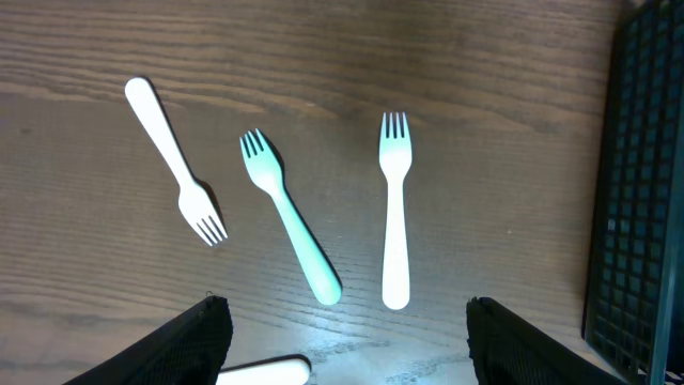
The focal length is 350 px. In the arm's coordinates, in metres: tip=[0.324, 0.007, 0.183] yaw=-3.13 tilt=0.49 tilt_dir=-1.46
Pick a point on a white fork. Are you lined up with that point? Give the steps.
White fork: pixel (198, 210)
Where the gripper would land: (356, 242)
Gap right in the picture ≈ -0.133 m
Gap up in the picture ≈ 0.025 m
Picture right, in the arm's axes = (cos(yaw), sin(yaw)) = (cos(-3.13), sin(-3.13)) = (-1.000, -0.012)
Picture up, in the arm's axes = (-sin(yaw), cos(yaw)) = (0.012, -1.000)
Move = gap right × picture right + gap up × picture up = -0.133 × (-1.000, -0.012) + 0.025 × (0.012, -1.000) = (0.133, -0.023) m
Target = tip + move = (0.324, 0.007) + (0.133, -0.023) = (0.457, -0.016) m
Length of the move = √(0.133² + (-0.023)²) = 0.135 m
Lined up (within 0.02 m)? 0.135 ≥ 0.02, so no
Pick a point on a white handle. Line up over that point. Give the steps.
White handle: pixel (141, 96)
Where the gripper would land: (356, 242)
Gap right in the picture ≈ -0.187 m
Gap up in the picture ≈ 0.122 m
Picture right, in the arm's axes = (cos(yaw), sin(yaw)) = (cos(-3.13), sin(-3.13)) = (-1.000, -0.012)
Picture up, in the arm's axes = (-sin(yaw), cos(yaw)) = (0.012, -1.000)
Move = gap right × picture right + gap up × picture up = -0.187 × (-1.000, -0.012) + 0.122 × (0.012, -1.000) = (0.188, -0.120) m
Target = tip + move = (0.324, 0.007) + (0.188, -0.120) = (0.512, -0.113) m
Length of the move = √(0.188² + (-0.120)²) = 0.223 m
Already lined up (within 0.02 m)? 0.223 ≥ 0.02, so no
